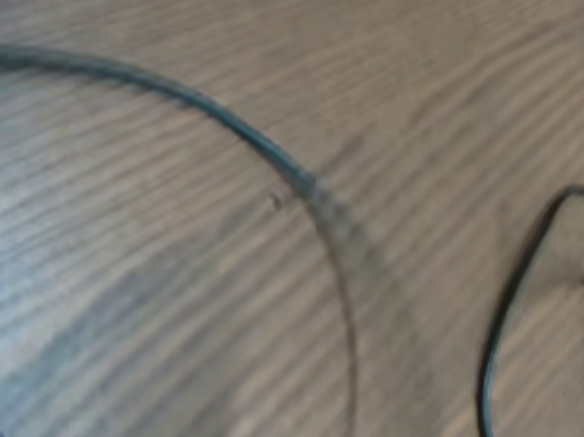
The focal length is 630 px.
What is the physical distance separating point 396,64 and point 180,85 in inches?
4.03

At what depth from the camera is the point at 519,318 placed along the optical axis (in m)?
0.291

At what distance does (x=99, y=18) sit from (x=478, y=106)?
178 mm

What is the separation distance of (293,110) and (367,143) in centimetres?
3.6

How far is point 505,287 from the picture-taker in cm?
28.9

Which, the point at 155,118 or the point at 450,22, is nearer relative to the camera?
the point at 155,118

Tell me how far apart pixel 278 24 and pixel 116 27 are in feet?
0.205

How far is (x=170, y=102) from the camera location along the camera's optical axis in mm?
204

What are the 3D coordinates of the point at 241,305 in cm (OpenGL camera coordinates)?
(-1.6, -2.9, -20.8)

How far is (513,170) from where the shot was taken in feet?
1.000

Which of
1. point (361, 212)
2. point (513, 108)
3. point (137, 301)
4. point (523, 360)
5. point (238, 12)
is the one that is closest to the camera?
point (137, 301)

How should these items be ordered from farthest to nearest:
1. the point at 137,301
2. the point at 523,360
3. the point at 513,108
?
the point at 513,108 → the point at 523,360 → the point at 137,301

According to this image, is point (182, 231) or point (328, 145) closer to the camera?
point (182, 231)

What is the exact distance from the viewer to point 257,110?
22.3cm

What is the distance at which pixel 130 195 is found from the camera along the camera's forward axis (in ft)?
0.629

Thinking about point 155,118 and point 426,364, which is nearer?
point 155,118

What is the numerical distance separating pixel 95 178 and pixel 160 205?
0.069ft

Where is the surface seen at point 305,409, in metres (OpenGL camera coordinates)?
(0.005, -0.067, -0.216)

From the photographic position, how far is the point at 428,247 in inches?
10.35

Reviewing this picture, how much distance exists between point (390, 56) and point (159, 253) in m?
0.134

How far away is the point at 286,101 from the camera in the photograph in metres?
0.230

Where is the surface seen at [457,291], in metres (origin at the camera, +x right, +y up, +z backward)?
(0.073, -0.032, -0.270)

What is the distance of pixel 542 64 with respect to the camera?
332mm
